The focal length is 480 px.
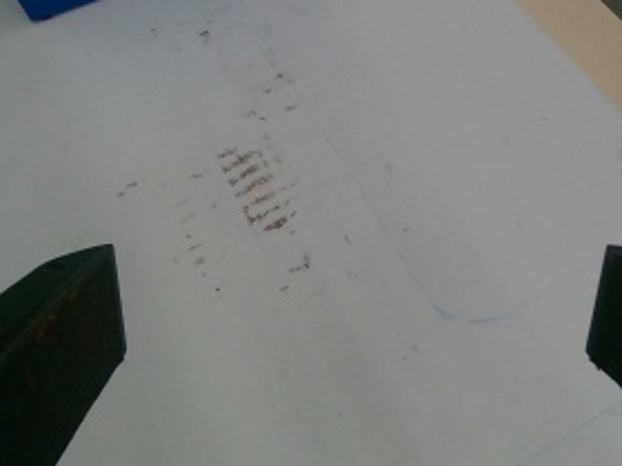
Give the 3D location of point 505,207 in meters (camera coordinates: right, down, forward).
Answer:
(0.130, -0.017, 0.324)

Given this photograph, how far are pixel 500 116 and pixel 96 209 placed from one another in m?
0.29

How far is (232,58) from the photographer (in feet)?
1.24

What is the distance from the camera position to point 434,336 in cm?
29.0

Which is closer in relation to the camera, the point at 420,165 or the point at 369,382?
the point at 369,382

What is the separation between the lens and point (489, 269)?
0.31 m

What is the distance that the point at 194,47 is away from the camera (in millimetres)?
382

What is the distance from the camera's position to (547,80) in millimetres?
368

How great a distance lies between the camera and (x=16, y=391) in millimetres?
61

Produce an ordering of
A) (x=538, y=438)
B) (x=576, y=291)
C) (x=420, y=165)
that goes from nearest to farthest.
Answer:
(x=538, y=438)
(x=576, y=291)
(x=420, y=165)

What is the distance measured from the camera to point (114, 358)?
3.59 inches

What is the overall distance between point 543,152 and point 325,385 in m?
0.22

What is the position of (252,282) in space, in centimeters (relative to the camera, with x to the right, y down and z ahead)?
(-3.7, 3.1, 30.3)

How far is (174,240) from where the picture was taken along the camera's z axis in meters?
0.32

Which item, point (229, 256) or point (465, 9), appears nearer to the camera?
point (229, 256)

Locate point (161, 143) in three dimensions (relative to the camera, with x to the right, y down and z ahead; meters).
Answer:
(-0.108, -0.065, 0.346)

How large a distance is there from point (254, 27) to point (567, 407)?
1.142ft

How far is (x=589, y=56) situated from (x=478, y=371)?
27.9 centimetres

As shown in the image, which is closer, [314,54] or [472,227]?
[472,227]

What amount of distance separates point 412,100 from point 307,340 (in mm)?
194

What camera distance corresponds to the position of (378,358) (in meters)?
0.28

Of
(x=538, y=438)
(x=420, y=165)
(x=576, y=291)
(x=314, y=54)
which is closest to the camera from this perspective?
(x=538, y=438)
